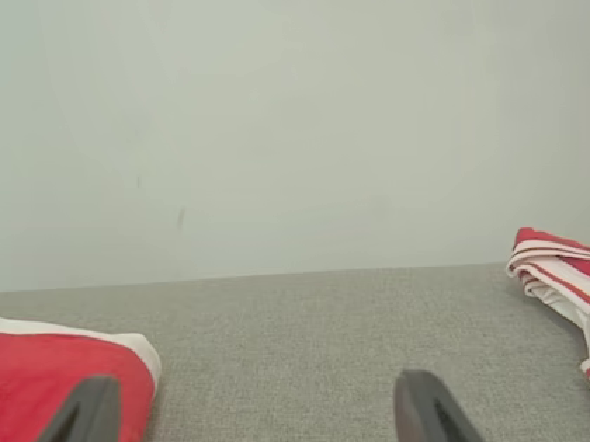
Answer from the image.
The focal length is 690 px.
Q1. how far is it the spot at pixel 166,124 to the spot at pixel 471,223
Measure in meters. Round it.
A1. 0.29 m

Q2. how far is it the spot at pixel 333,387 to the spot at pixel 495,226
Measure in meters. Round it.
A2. 0.37 m

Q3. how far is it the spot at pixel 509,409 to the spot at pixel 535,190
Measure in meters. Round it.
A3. 0.37 m

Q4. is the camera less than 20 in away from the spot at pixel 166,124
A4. nope

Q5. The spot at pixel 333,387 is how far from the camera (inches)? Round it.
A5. 13 in

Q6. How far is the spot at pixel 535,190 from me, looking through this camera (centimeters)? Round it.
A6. 63 cm

